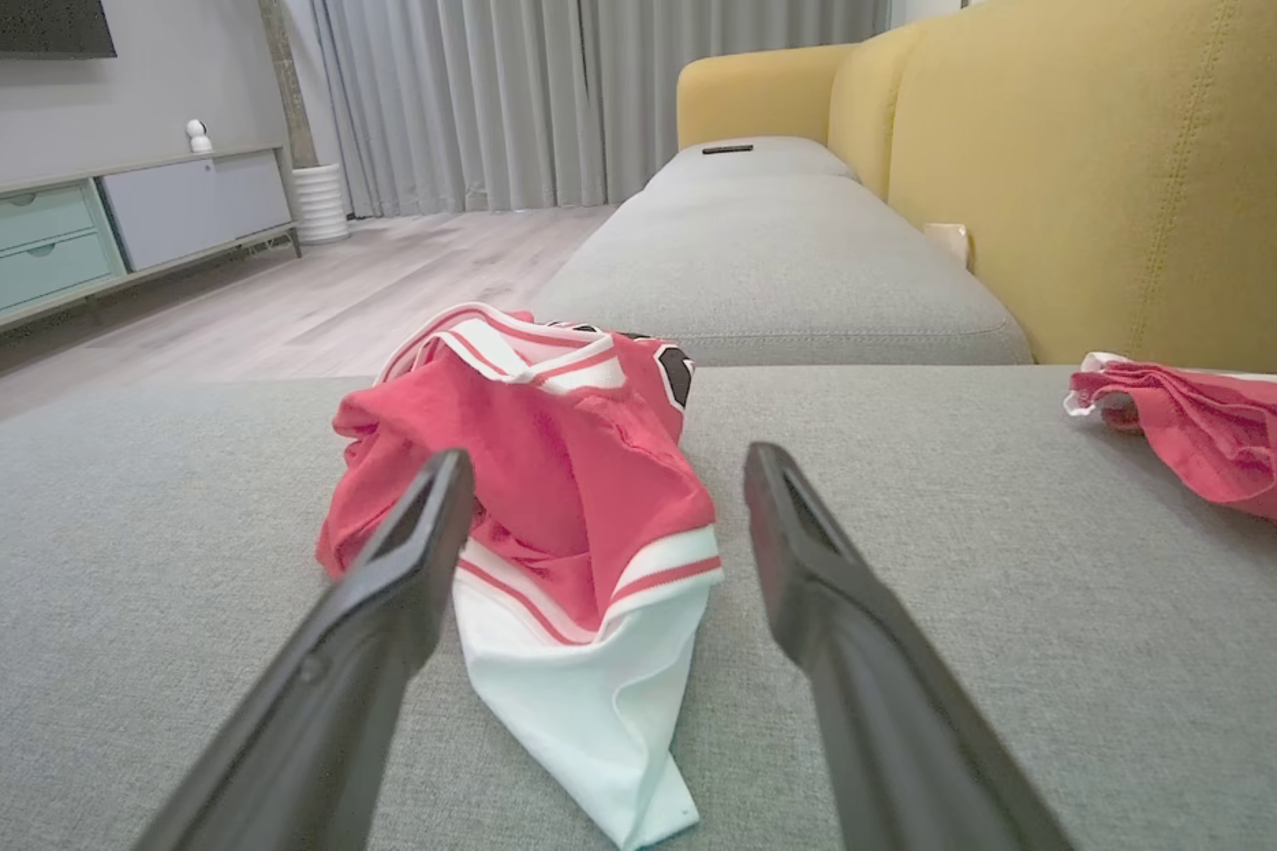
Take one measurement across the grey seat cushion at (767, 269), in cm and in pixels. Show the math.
Actual span ≈ 49.4 cm
Endpoints: (557, 272), (963, 268)
Span in the image = sqrt((963 - 557)^2 + (272 - 268)^2) = 406 px
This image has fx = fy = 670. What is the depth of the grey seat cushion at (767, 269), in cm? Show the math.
Distance from the camera = focal length * actual span / span in the image = 670 * 49.4 / 406 = 81.5 cm
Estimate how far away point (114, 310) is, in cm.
248.7
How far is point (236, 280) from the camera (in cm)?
278.5
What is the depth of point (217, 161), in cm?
260.5
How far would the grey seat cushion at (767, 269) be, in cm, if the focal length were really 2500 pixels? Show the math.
Distance from the camera = focal length * actual span / span in the image = 2500 * 49.4 / 406 = 304.2 cm
